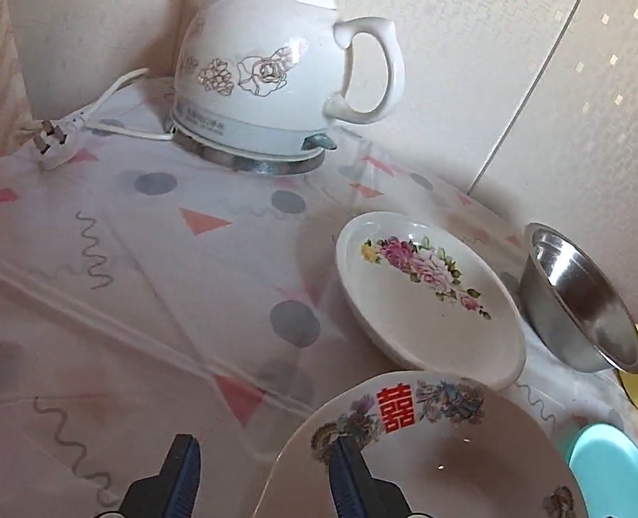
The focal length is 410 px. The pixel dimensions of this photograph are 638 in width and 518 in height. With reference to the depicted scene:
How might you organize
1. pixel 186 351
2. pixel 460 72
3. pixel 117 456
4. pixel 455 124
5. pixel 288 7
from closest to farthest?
pixel 117 456 → pixel 186 351 → pixel 288 7 → pixel 460 72 → pixel 455 124

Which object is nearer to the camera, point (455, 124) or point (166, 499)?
point (166, 499)

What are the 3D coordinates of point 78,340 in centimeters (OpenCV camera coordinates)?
(-11.7, 3.6, 17.1)

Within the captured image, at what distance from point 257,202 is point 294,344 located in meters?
0.13

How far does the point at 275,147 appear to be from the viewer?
328 mm

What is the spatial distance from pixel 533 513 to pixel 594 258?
44.2cm

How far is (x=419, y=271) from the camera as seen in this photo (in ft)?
1.01

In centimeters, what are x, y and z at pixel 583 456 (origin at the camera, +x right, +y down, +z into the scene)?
(21.1, 13.5, 23.6)

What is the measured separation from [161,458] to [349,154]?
35.2 centimetres

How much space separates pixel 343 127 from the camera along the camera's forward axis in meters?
0.47

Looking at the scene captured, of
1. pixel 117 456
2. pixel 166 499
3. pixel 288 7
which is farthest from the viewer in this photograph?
pixel 288 7

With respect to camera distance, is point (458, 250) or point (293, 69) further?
point (458, 250)

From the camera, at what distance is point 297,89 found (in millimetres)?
296

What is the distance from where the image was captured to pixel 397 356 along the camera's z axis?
8.36 inches

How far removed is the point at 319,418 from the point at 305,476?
25 millimetres

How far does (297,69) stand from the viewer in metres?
0.28

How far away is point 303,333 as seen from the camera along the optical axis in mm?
226

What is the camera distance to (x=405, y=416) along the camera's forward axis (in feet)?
0.59

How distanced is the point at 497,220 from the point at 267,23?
0.34 meters

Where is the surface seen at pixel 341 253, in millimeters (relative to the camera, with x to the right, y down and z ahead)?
(14, -4, 251)

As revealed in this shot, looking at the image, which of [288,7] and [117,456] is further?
[288,7]

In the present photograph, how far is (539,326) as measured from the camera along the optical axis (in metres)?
0.32

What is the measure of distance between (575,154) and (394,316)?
1.165 ft
